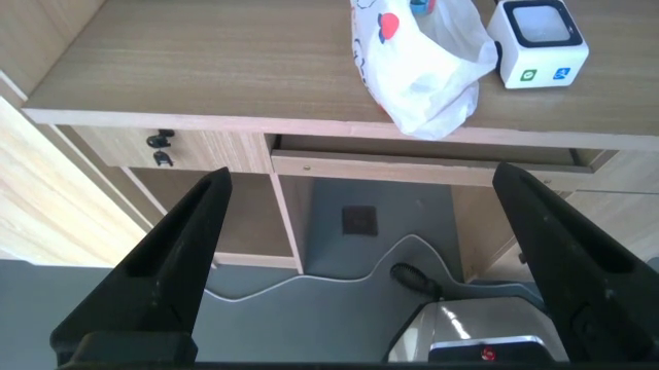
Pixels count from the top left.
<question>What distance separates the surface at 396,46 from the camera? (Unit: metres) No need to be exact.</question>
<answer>0.34</answer>
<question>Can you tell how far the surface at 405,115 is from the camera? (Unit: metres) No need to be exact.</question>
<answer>0.38</answer>
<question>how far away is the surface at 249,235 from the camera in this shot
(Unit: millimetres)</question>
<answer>1038</answer>
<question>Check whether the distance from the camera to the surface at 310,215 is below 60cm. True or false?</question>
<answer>false</answer>
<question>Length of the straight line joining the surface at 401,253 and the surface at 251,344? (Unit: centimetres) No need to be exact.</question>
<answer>53</answer>
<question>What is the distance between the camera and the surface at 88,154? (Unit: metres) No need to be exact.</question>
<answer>0.57</answer>
